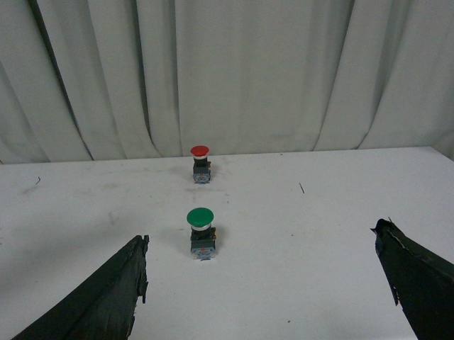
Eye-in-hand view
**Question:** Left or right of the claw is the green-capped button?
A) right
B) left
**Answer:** B

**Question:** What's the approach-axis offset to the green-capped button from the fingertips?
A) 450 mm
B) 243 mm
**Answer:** B

